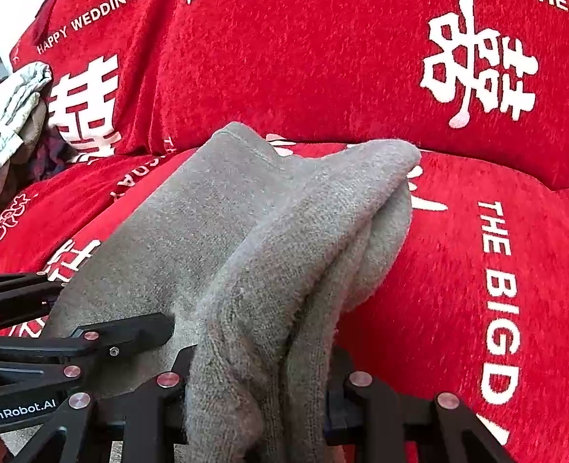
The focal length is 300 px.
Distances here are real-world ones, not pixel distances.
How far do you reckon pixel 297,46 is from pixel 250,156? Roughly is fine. 10 inches
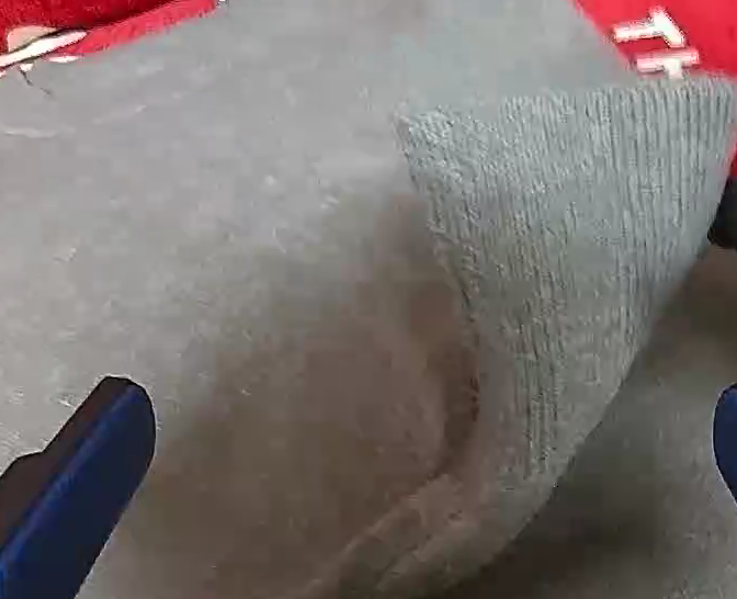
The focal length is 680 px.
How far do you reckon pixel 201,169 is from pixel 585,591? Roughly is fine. 8 inches
